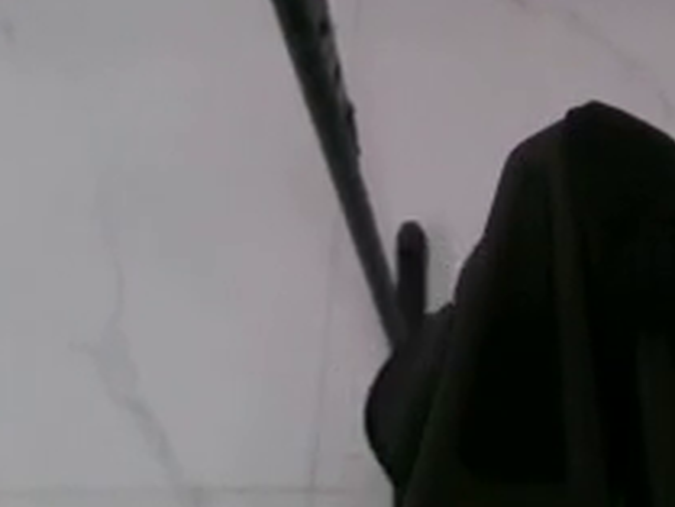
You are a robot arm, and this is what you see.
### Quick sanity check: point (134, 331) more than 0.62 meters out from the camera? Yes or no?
Yes.

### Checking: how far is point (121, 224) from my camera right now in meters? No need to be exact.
1.4

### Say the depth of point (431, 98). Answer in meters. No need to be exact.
1.4

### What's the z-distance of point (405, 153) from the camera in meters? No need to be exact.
1.4

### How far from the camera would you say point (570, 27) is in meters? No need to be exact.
1.4

